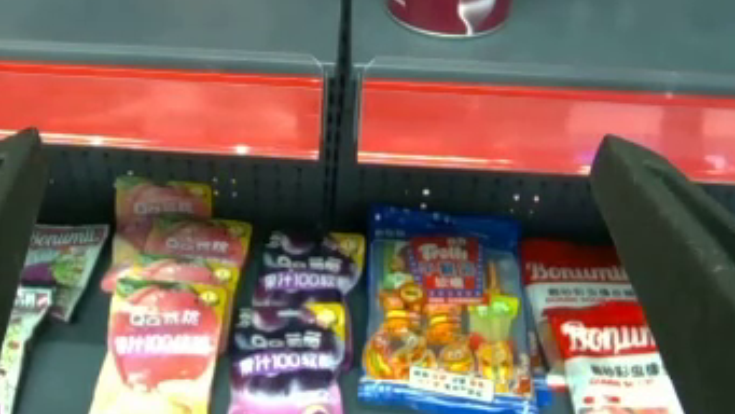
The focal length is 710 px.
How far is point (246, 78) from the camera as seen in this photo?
0.33 m

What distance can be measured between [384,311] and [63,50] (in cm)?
43.9

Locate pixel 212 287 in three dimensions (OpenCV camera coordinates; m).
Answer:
(-0.154, 0.081, 0.686)

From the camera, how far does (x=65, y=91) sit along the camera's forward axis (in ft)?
1.07

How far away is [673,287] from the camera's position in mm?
110

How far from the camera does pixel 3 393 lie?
0.61m

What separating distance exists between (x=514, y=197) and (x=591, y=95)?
46.4cm

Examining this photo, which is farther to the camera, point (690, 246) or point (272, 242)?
point (272, 242)

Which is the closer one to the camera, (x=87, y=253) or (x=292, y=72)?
(x=292, y=72)

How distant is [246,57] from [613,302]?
20.68 inches

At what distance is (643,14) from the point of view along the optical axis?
1.277 ft

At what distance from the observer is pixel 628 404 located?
663 mm

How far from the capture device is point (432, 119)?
1.105ft

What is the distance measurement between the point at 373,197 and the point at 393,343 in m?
0.18

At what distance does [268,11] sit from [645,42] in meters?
0.19

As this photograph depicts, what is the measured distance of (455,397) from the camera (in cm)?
64.1

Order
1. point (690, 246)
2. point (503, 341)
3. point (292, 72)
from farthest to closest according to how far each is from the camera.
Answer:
1. point (503, 341)
2. point (292, 72)
3. point (690, 246)

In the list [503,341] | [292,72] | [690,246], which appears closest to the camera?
[690,246]

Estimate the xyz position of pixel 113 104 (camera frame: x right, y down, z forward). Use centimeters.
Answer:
(-12.4, -5.0, 33.0)

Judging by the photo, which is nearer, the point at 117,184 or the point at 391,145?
the point at 391,145

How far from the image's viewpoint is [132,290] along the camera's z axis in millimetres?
673

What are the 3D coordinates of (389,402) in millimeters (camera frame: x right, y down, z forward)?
(18, 176, 645)

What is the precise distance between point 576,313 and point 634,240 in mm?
621
